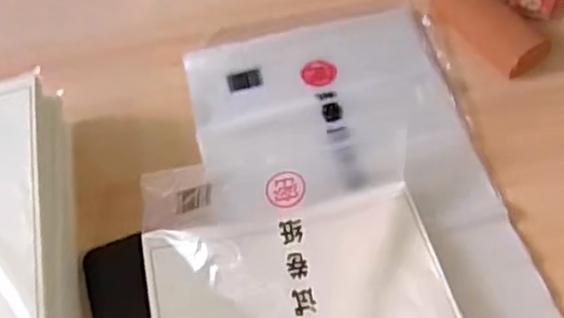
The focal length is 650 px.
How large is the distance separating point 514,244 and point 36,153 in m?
0.458

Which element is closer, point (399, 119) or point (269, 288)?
point (269, 288)

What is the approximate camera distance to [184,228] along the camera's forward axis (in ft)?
2.020

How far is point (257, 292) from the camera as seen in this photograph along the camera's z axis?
0.570 metres

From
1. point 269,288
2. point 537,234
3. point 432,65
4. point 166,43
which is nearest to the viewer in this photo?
point 269,288

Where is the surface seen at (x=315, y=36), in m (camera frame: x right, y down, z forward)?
(0.042, -0.153, 0.806)

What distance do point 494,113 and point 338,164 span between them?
0.623 ft

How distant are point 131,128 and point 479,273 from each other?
41.1 cm

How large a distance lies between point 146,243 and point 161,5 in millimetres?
378

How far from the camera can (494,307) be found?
58.7 cm

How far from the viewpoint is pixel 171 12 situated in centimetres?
85.6

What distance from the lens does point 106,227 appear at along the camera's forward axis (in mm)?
680

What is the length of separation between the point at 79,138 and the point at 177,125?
0.107m

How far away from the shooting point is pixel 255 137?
704 millimetres

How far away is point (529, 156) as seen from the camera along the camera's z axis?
0.678 m

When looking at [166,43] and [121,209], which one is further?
[166,43]

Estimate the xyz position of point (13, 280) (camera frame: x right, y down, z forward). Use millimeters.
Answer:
(-216, 97, 552)

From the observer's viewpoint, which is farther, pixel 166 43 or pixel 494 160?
pixel 166 43

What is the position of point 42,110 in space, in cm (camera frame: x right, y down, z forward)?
(-23.9, -4.9, 67.2)

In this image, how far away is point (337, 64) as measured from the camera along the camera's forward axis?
0.770 meters

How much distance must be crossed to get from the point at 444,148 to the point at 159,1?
43.5 cm

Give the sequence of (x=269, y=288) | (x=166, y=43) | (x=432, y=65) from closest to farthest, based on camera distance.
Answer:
(x=269, y=288) < (x=432, y=65) < (x=166, y=43)

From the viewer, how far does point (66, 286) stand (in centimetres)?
59.7
